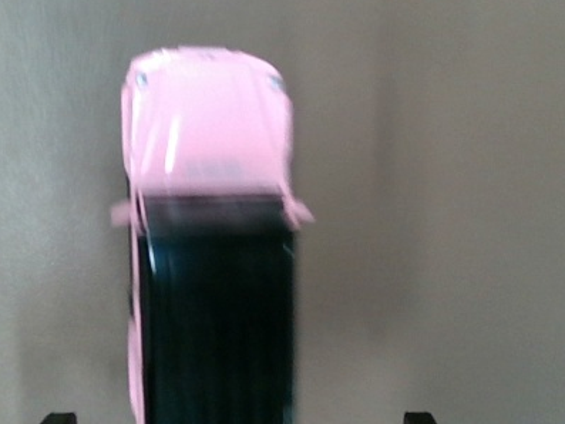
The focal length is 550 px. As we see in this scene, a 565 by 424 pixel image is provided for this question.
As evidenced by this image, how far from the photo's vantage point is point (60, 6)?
0.173 metres

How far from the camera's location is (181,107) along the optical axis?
0.135m

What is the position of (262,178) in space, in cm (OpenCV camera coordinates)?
(-0.5, -0.8, 14.0)

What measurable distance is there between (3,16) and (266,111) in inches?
3.68

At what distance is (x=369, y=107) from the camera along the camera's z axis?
0.201 meters

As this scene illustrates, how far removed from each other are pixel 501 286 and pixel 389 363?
5.6cm

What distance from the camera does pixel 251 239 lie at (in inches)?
4.94

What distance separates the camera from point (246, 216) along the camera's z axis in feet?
0.420

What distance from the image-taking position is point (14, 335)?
0.181 metres

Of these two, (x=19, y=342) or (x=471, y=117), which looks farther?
(x=471, y=117)

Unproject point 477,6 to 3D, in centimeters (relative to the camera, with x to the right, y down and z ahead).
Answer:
(7.3, -7.7, 20.7)

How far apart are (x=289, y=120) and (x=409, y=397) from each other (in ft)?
0.389

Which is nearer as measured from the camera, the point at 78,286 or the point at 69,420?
the point at 69,420

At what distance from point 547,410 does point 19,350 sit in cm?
21.1

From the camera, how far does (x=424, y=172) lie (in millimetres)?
209

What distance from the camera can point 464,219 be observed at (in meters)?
0.215

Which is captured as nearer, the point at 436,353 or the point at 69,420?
the point at 69,420

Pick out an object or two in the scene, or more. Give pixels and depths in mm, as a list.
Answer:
- jeep (211, 327): 125 mm
